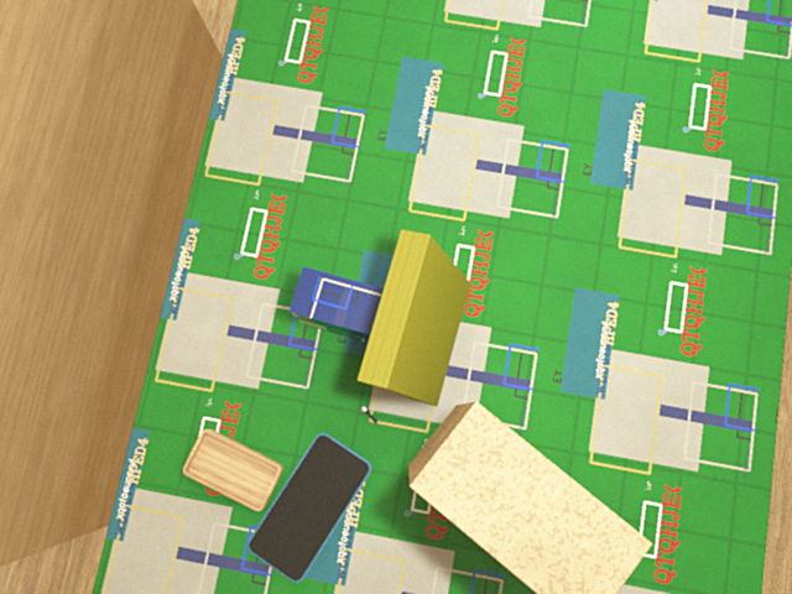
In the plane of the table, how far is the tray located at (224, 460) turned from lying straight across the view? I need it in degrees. Around 25°.
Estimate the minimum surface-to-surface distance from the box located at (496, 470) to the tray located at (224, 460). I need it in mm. Around 132 mm.
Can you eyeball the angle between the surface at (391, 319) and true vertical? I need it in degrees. Around 71°.
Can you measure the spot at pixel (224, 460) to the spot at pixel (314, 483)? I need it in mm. Around 99 mm.
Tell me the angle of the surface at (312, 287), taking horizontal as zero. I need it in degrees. Around 0°.
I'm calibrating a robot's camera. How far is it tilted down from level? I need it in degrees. Around 80°.
